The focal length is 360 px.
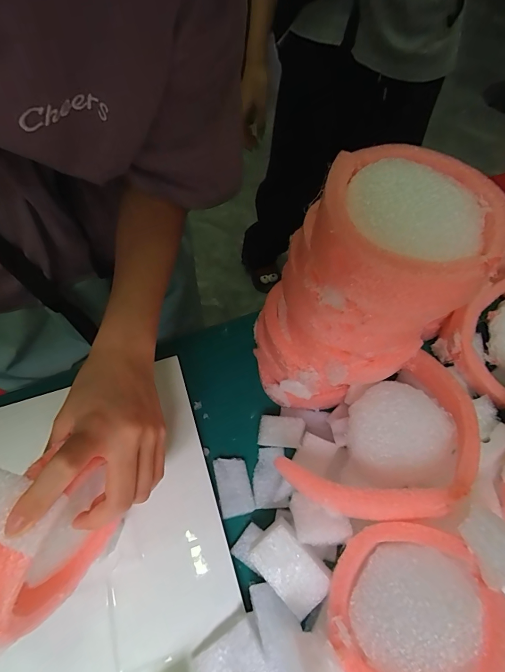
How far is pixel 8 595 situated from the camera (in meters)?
0.17

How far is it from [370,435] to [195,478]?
15.0cm

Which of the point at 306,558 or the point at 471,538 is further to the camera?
the point at 306,558

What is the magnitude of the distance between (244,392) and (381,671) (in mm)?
223

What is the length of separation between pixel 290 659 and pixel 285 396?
0.18 metres

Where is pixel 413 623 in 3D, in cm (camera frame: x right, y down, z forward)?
(9.1, 16.2, 19.8)

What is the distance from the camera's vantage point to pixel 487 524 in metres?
0.18

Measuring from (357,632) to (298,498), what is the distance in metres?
0.08

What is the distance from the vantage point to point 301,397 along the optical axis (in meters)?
0.32

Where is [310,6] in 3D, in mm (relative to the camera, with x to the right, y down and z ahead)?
(95, -536, 604)

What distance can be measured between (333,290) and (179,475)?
21.6cm

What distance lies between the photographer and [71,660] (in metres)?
0.24

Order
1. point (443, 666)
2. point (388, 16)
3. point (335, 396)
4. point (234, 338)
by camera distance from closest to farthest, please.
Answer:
point (443, 666), point (335, 396), point (234, 338), point (388, 16)

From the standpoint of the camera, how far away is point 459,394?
0.27 m

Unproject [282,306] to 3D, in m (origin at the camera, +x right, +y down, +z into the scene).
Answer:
(0.024, -0.023, 0.291)

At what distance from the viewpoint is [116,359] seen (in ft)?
0.83

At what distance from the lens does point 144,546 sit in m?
0.28

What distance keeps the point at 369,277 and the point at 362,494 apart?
143 millimetres

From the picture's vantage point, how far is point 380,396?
0.28 metres

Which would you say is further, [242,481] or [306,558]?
[242,481]

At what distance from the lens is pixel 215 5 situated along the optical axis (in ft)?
0.69

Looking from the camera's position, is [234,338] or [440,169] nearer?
[440,169]

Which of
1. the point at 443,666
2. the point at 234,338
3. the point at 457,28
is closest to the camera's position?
the point at 443,666
